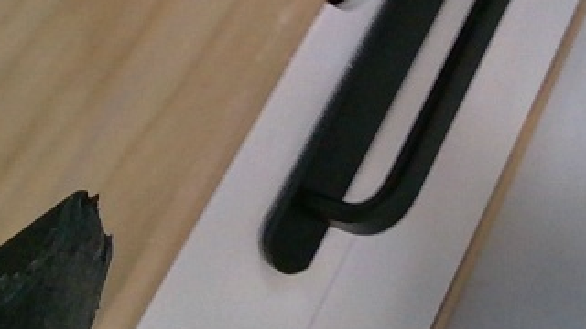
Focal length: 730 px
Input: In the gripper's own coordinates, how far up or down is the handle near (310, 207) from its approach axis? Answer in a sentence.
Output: The gripper's vertical error to the handle near (310, 207), expressed in its own frame, is 8.0 centimeters down.
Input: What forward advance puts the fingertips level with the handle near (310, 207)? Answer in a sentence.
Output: The fingertips would draw even with the handle after a forward move of 10.4 centimeters.
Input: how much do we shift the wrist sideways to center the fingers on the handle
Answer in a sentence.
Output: Measured left/right from the fingertips, the handle sits 1.4 centimeters to the left.
